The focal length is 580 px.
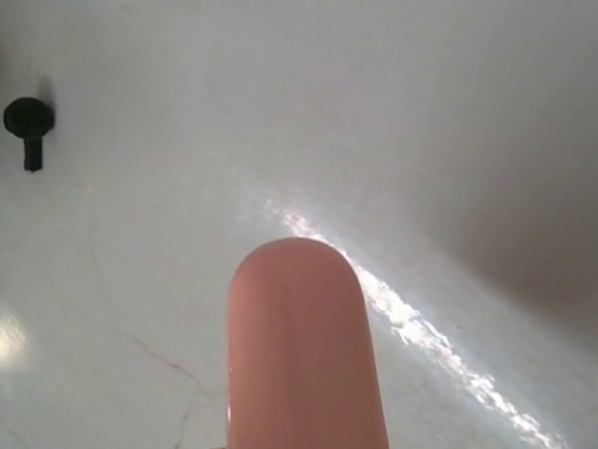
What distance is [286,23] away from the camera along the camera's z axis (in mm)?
147

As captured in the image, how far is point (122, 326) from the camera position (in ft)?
0.73

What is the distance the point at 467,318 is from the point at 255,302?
0.07 metres

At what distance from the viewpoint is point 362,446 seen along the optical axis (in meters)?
0.07

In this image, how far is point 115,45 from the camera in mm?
192

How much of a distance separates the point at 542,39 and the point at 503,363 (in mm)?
67

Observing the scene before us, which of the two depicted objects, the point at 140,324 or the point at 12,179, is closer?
the point at 140,324

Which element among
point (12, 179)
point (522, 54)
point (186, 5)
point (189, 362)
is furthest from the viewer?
point (12, 179)

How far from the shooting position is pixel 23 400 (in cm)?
29.9

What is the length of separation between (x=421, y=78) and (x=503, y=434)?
0.08m

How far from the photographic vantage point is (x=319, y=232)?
0.15 meters

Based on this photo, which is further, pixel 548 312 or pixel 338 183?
pixel 338 183

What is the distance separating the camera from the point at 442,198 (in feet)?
0.42

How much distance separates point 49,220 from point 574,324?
0.670ft

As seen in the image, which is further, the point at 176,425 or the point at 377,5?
the point at 176,425

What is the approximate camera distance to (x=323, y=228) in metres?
0.15

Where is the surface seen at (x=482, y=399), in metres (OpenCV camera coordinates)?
(0.042, 0.040, 0.130)

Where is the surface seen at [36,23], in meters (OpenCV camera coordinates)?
(-0.095, -0.072, 0.218)

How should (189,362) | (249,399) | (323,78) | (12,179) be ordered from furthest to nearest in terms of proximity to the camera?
(12,179)
(189,362)
(323,78)
(249,399)

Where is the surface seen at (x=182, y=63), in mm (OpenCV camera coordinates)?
(-34, -46, 173)

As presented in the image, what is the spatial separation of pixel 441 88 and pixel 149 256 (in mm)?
119

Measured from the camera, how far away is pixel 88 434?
0.26m

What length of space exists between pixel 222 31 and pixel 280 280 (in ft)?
0.34
